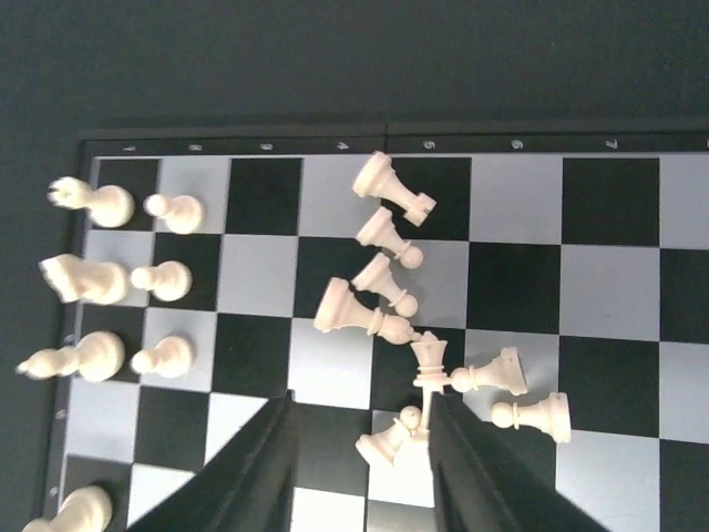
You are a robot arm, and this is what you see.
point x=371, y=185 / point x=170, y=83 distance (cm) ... 12
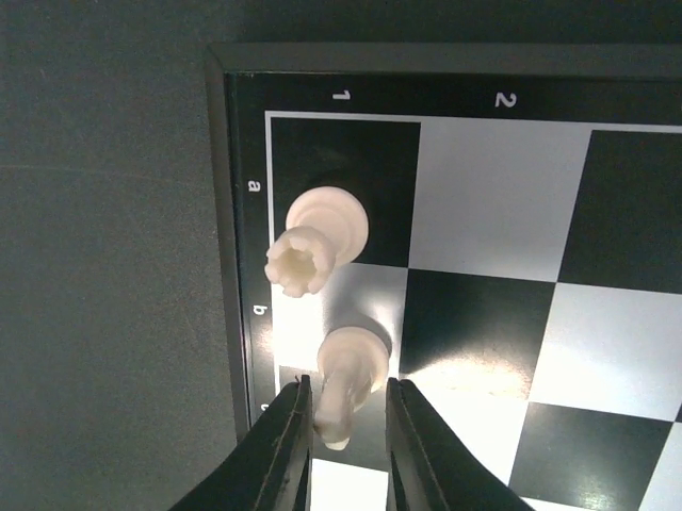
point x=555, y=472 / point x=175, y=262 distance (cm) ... 12
